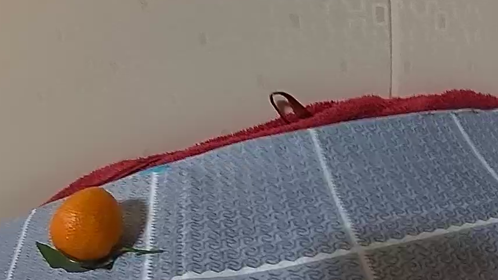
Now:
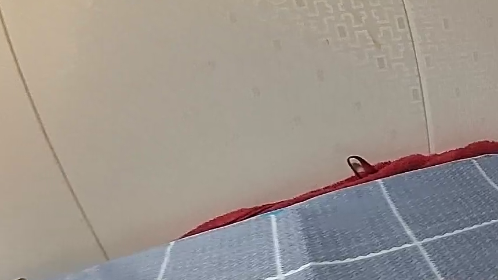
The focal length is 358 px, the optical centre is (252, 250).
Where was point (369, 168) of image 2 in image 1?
[300, 111]
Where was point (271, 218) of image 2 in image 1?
[151, 179]
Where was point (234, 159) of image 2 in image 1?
[110, 94]
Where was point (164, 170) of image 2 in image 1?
[24, 114]
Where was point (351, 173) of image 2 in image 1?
[274, 114]
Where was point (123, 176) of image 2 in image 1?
out of view
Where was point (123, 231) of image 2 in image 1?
out of view
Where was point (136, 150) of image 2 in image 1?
out of view
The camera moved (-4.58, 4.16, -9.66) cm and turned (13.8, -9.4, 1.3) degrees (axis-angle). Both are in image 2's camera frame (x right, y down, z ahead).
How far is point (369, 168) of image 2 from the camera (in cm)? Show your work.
Same point in image 1: (300, 111)
Lens distortion: too large to triangulate
Estimated depth ≈ 33.8 cm
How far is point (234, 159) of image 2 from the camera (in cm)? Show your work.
Same point in image 1: (110, 94)
Lens distortion: too large to triangulate
Estimated depth ≈ 35.5 cm
